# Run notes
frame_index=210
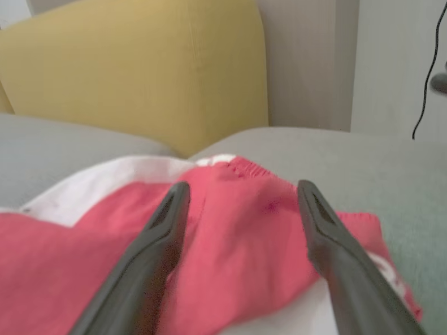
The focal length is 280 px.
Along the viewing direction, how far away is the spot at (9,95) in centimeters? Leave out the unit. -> 123.2
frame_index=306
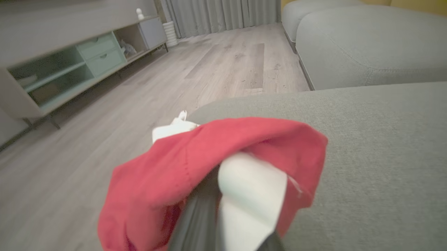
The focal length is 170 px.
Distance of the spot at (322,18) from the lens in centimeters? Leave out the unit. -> 97.8
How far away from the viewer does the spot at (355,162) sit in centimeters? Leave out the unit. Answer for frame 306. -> 19.1
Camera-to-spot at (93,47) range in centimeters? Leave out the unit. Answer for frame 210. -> 72.8
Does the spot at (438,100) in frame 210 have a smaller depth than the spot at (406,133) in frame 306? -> No
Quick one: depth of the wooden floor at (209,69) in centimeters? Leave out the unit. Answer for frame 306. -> 166.6
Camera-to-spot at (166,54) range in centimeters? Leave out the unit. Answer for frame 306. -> 255.2
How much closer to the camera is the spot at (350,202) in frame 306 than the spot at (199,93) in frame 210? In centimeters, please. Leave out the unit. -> 44.8
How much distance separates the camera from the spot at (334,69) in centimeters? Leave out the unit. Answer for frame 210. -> 70.0
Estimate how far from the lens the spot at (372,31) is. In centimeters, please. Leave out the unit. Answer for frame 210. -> 81.7
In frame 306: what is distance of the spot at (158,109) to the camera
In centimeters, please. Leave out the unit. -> 121.4
